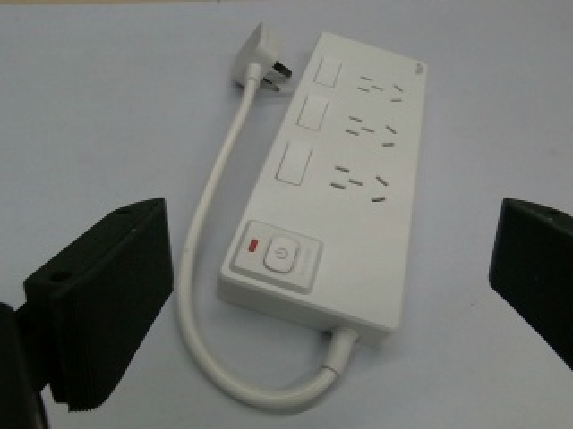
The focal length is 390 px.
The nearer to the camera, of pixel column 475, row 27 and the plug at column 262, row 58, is the plug at column 262, row 58.
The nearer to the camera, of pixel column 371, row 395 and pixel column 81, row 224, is pixel column 371, row 395.
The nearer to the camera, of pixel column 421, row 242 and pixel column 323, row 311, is pixel column 323, row 311.
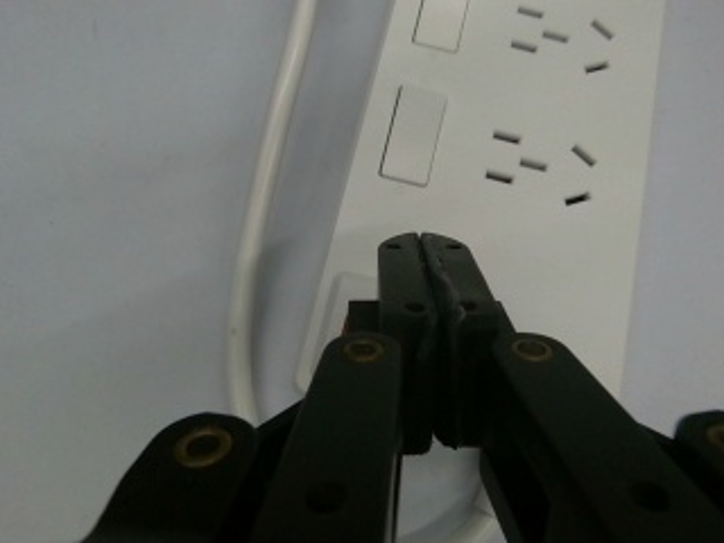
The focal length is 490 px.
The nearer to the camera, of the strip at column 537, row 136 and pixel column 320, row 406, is pixel column 320, row 406.
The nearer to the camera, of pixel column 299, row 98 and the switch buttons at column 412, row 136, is the switch buttons at column 412, row 136.
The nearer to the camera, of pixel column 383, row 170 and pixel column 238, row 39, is pixel column 383, row 170.
